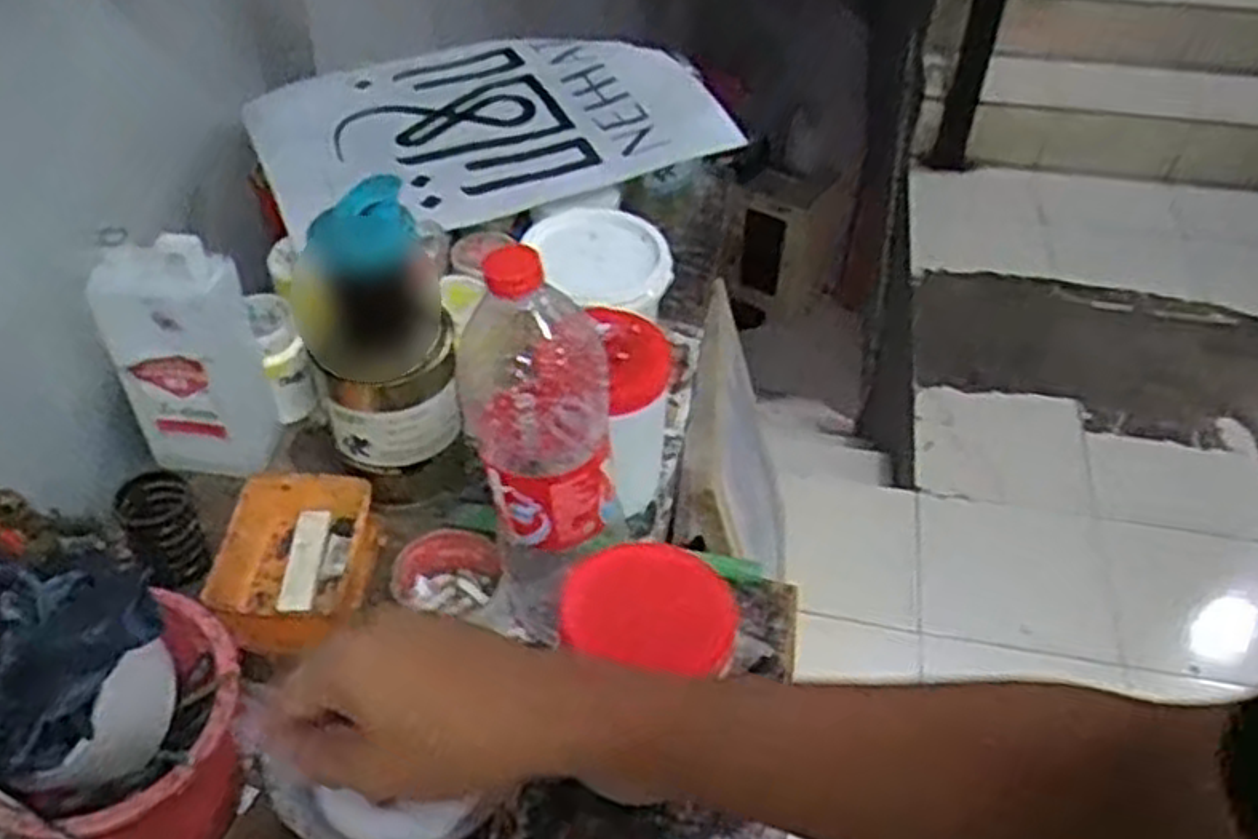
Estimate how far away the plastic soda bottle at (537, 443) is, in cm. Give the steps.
Opposite edges: (525, 245), (550, 643)
Real span ≈ 24.9 cm
Span in the image = √((550 − 525)² + (643 − 245)²) = 399 px
Focal length ≈ 1050 px
Depth = focal length × real span / span in the image = 1050 × 24.9 / 399 = 65.5 cm
